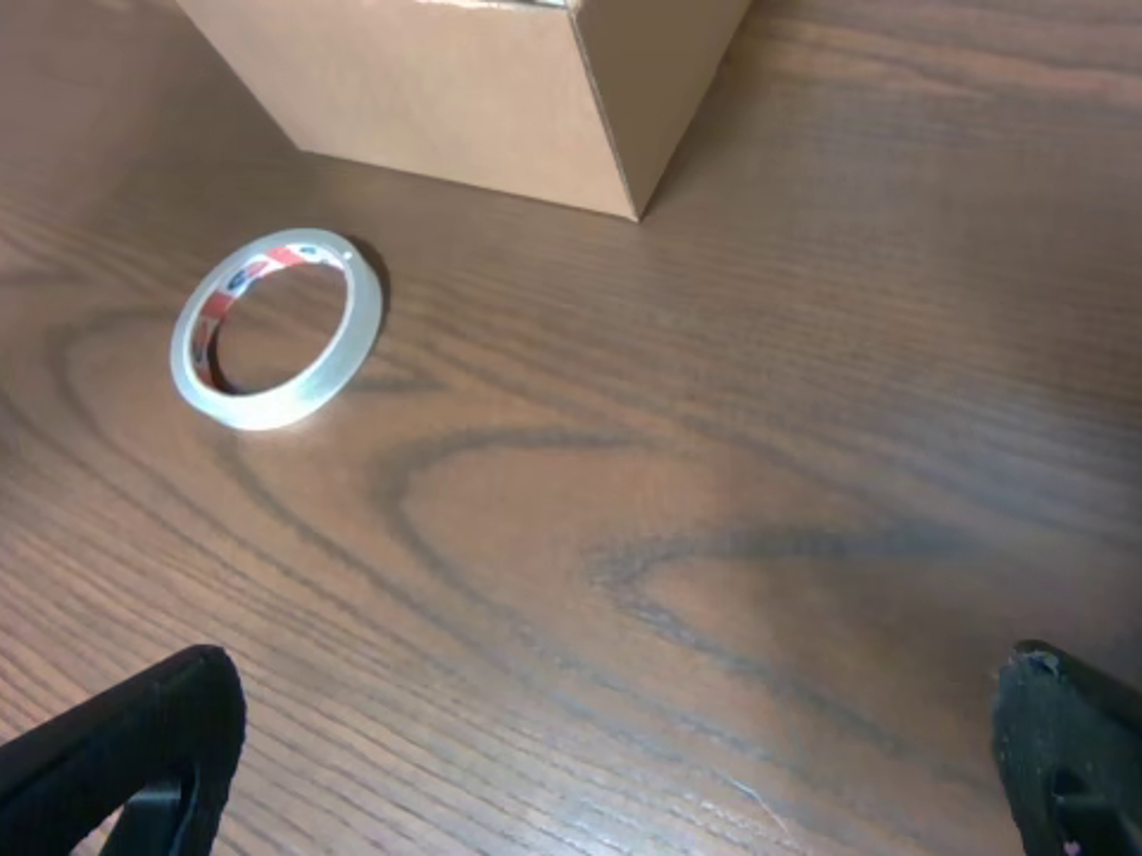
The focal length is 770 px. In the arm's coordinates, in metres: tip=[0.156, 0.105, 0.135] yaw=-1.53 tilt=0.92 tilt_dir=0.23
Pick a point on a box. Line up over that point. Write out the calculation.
Box: pixel (519, 96)
Going straight down, the gripper lands at: (734, 769)
Offset right in the image ≈ -0.056 m
Offset up in the image ≈ 0.217 m
Image right, in the arm's axes = (cos(yaw), sin(yaw)) = (cos(-1.53), sin(-1.53)) = (0.041, -0.999)
Image up, in the arm's axes = (-sin(yaw), cos(yaw)) = (0.999, 0.041)
Move = offset right × image right + offset up × image up = -0.056 × (0.041, -0.999) + 0.217 × (0.999, 0.041) = (0.214, 0.065) m
New position = tip + move = (0.156, 0.105) + (0.214, 0.065) = (0.370, 0.170) m
Distance to move = √(0.214² + 0.065²) = 0.224 m
Lined up to begin with (within 0.02 m)? 0.224 ≥ 0.02, so no
